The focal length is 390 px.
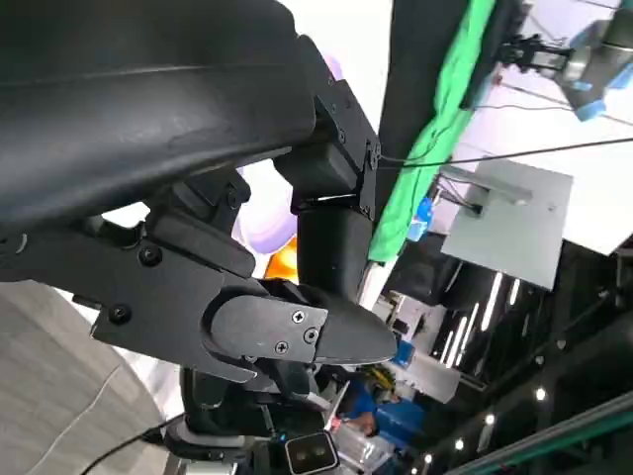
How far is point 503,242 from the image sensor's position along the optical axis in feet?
4.197

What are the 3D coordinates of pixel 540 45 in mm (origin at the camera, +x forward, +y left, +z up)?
(918, -522, 464)

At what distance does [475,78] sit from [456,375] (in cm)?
533.5

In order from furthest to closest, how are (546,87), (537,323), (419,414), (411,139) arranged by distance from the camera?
(419,414) → (537,323) → (546,87) → (411,139)

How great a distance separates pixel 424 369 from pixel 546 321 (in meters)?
1.925

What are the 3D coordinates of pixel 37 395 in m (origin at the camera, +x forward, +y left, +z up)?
(1.150, 0.850, -0.469)

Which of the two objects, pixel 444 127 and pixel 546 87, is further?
pixel 546 87

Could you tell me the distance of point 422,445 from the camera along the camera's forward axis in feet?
17.884

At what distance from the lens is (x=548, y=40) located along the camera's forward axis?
3.087ft

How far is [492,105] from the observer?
188.0 cm

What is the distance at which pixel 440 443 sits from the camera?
5112 millimetres

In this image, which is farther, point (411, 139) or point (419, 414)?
point (419, 414)

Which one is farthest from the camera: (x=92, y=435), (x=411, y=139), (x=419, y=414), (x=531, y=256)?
(x=419, y=414)

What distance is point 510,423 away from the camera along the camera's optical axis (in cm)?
404.7

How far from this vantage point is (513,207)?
135.6 cm

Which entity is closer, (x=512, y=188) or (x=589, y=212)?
(x=512, y=188)

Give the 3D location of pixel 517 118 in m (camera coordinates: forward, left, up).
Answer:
(1.862, -0.944, 0.584)

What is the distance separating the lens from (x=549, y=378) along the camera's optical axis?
3.535 m

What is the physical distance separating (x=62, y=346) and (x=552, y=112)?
2151mm

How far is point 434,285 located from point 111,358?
1645 millimetres

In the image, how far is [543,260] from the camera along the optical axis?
1.237m

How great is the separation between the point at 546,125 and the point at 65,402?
226.0cm

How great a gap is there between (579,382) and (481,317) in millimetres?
2273
